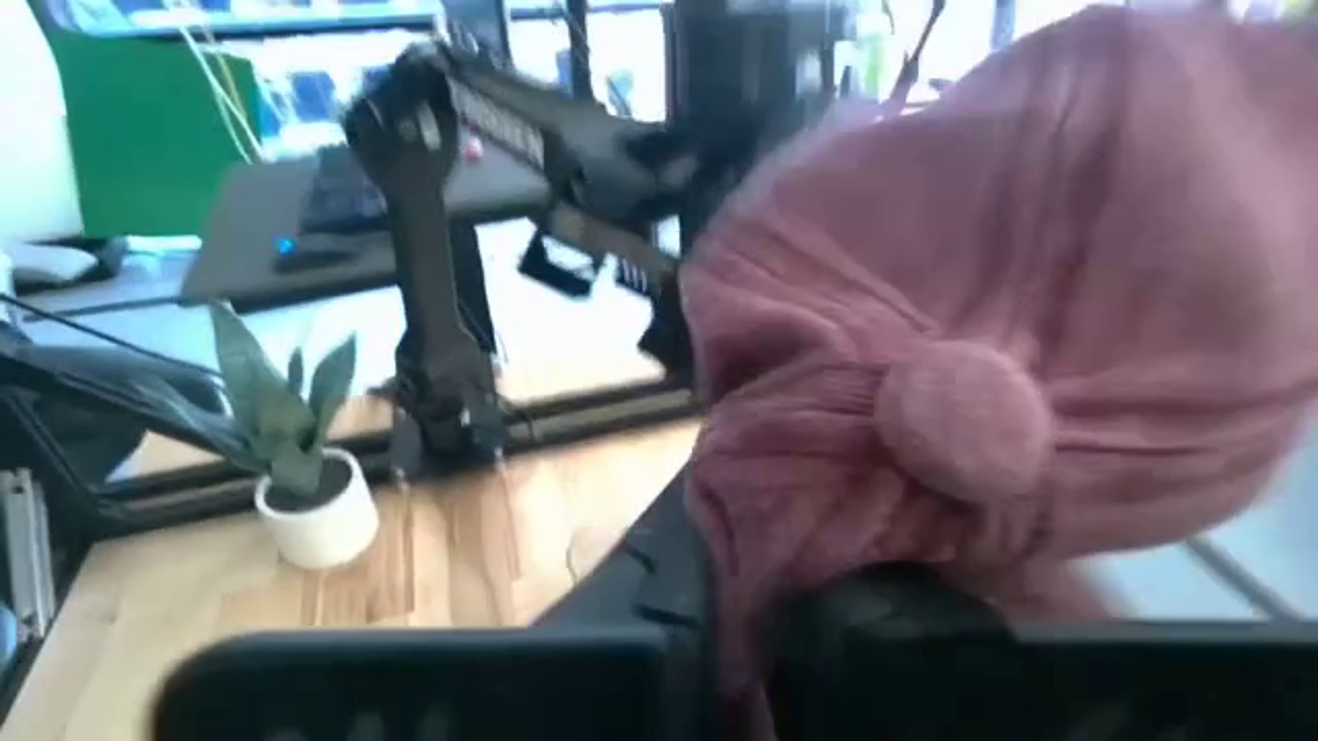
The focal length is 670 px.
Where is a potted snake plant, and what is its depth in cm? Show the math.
Location: (318, 513)
Endpoints: (255, 335), (283, 555)
Apparent span = sqrt((283 - 255)**2 + (555 - 335)**2) = 222 px
True span ~ 22.1 cm
Distance from the camera = focal length * true span / apparent span = 670 * 22.1 / 222 = 66.7 cm
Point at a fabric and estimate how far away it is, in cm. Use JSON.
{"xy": [999, 295], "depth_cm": 9.3}
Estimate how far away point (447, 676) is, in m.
0.034
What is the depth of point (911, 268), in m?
0.098
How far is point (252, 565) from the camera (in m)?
0.678
